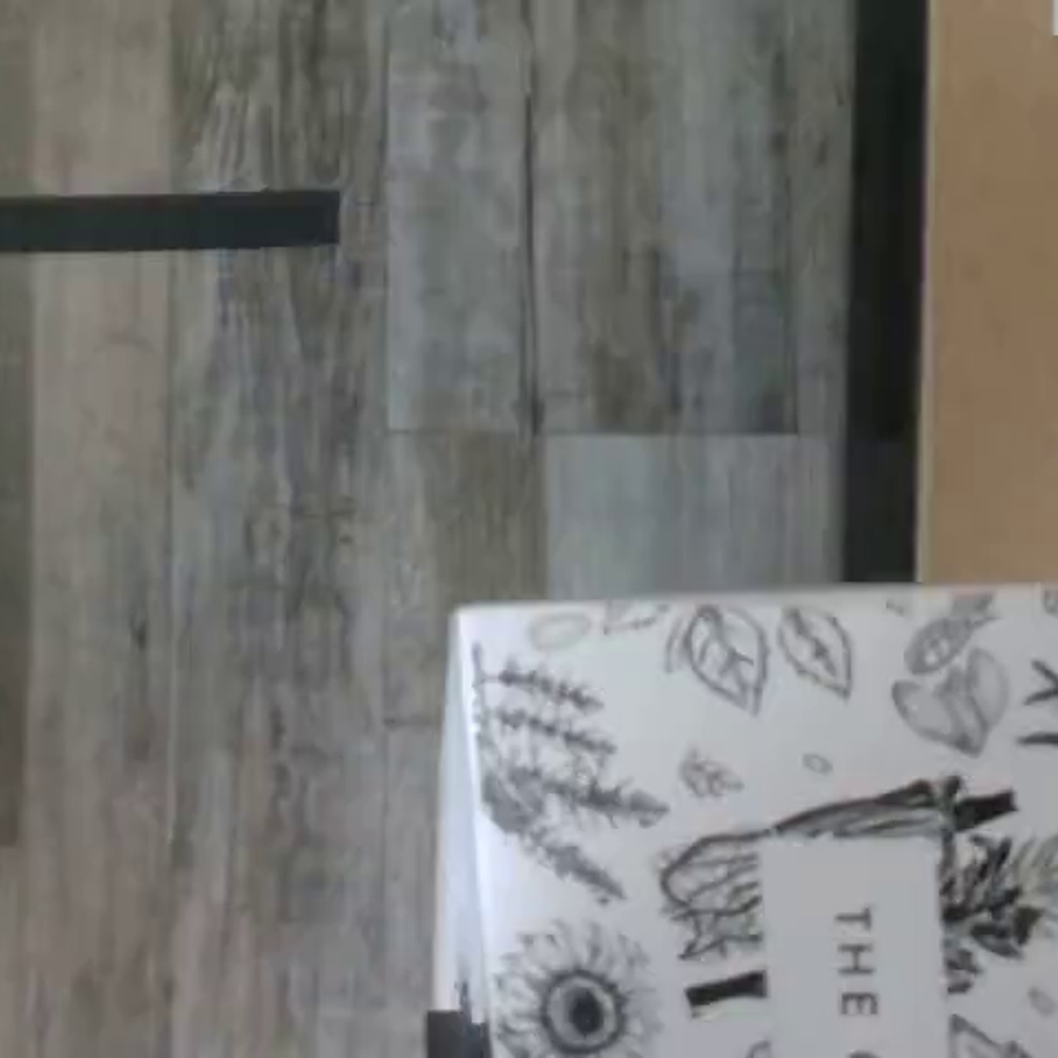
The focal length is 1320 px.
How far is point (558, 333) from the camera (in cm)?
43.9
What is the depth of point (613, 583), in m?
0.438
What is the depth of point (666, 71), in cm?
43.9
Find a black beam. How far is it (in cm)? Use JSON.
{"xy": [889, 289], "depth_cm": 43.4}
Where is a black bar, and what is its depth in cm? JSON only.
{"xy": [16, 221], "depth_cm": 44.5}
